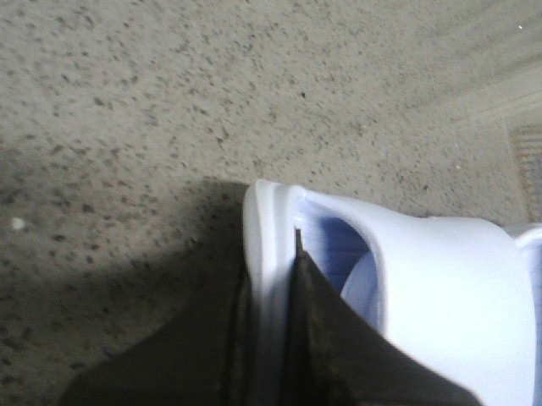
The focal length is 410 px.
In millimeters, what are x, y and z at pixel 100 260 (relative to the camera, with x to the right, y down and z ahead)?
(-49, 22, 119)

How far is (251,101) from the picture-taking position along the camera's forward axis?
17.5 centimetres

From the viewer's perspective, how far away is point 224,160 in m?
0.158

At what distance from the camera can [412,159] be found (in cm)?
25.2

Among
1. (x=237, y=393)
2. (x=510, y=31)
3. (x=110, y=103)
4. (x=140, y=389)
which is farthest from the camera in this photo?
(x=510, y=31)

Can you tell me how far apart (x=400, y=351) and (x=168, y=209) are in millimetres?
89

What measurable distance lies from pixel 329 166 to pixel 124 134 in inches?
3.91

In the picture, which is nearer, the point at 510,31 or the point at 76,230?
the point at 76,230

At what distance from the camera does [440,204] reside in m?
0.263

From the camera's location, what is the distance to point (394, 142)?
243 mm

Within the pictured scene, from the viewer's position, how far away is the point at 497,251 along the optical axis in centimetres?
19.7

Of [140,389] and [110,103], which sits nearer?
[140,389]

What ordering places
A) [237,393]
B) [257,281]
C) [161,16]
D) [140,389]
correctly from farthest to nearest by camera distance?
[161,16] → [257,281] → [237,393] → [140,389]

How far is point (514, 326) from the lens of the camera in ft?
0.604

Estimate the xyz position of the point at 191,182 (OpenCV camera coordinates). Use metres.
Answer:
(-0.028, -0.001, 0.146)

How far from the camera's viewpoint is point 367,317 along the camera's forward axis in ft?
0.486

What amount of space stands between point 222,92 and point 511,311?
6.19 inches

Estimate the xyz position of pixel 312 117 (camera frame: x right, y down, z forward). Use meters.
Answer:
(0.020, -0.032, 0.199)

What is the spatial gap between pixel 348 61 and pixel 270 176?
3.87 inches

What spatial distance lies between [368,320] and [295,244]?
48 mm

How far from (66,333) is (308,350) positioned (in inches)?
2.75

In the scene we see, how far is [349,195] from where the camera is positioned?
0.203m

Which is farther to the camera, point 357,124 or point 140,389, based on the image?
point 357,124
